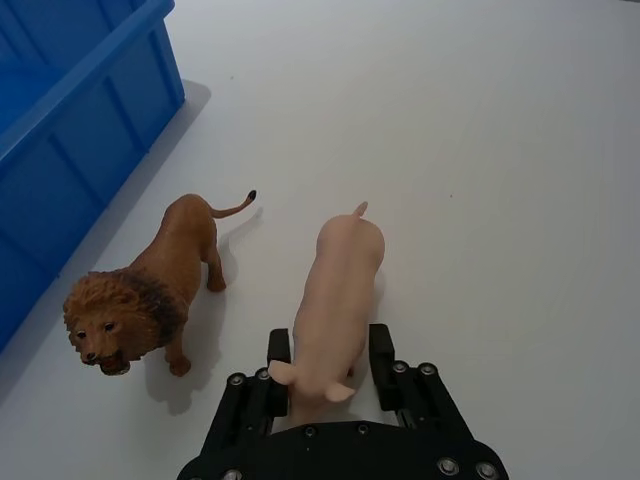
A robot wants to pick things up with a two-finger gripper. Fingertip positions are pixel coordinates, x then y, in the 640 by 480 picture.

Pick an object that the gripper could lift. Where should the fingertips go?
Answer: [[111, 266], [224, 293]]

